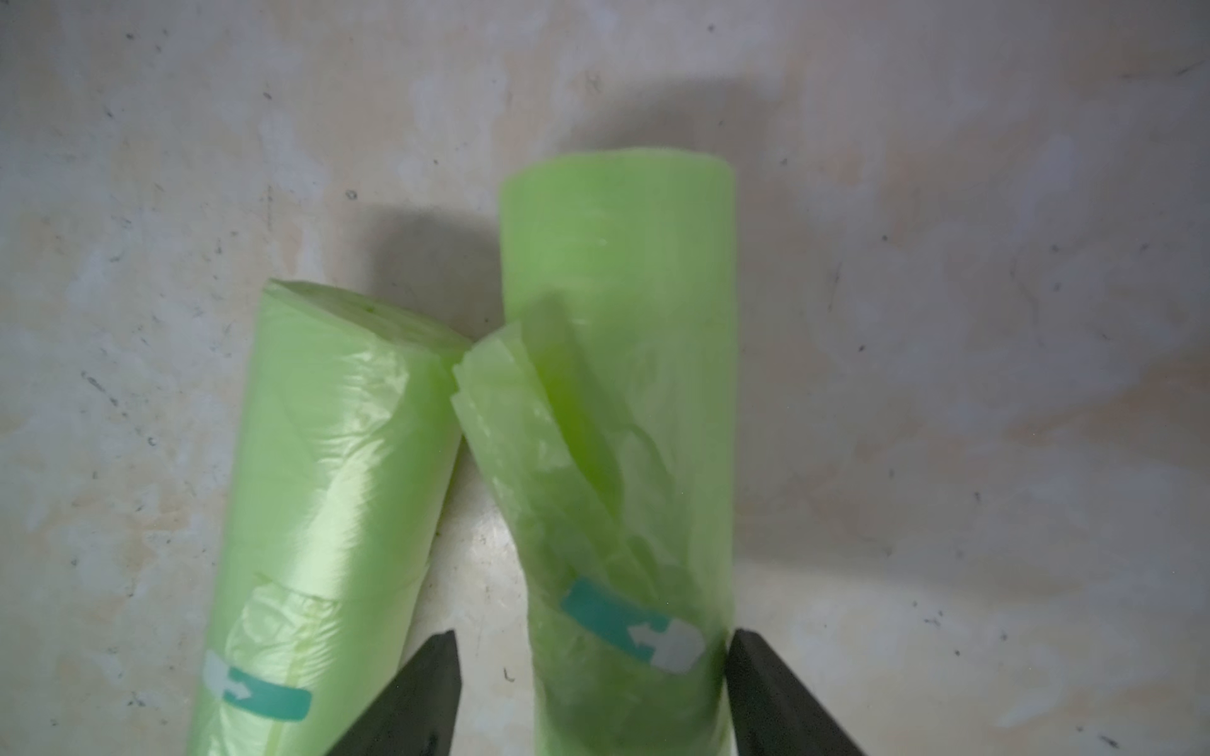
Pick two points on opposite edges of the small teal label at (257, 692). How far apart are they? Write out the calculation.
True size ≈ 2.9 cm
Opposite edges: (203, 670), (307, 713)
Apparent size = √((307 - 203)² + (713 - 670)²) = 113 px
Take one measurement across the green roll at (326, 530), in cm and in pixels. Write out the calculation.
True size ≈ 4.9 cm
Opposite edges: (227, 515), (429, 547)
Apparent size = √((429 - 227)² + (547 - 515)²) = 205 px
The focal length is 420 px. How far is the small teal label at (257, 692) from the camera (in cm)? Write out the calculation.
Distance = focal length · true size / apparent size = 420 · 2.9 / 113 = 10.8 cm
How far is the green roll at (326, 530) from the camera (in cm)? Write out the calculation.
Distance = focal length · true size / apparent size = 420 · 4.9 / 205 = 10.0 cm
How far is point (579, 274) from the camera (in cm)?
7.1
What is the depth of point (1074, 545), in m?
0.110
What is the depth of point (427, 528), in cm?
10.7
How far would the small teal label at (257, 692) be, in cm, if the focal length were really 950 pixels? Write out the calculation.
Distance = focal length · true size / apparent size = 950 · 2.9 / 113 = 24.4 cm
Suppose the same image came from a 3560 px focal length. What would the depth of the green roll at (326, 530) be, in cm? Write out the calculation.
Distance = focal length · true size / apparent size = 3560 · 4.9 / 205 = 85.1 cm
